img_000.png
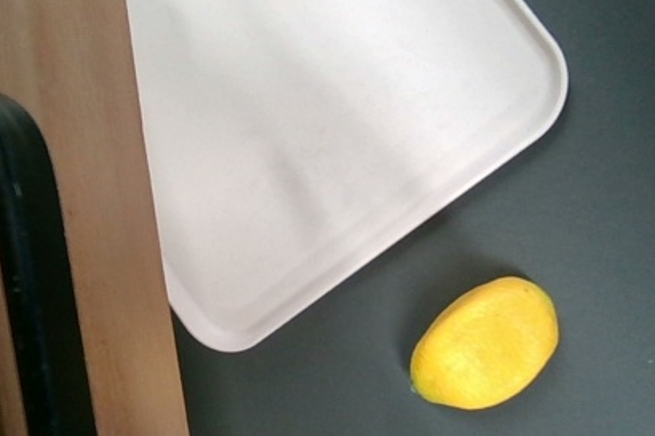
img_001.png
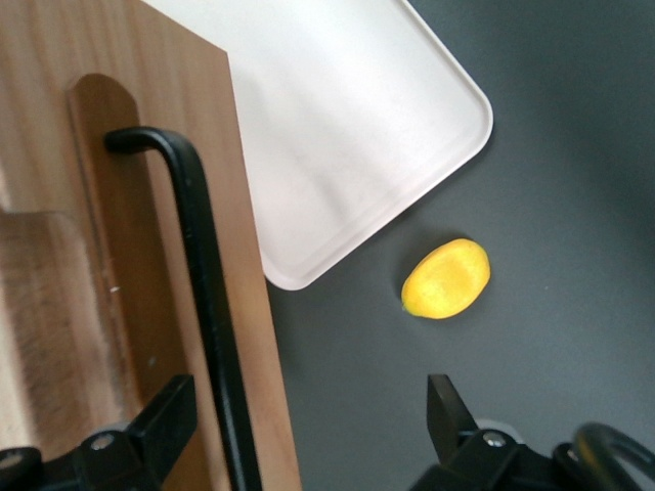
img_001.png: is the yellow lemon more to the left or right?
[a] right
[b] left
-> a
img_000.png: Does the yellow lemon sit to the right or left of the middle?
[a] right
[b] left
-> a
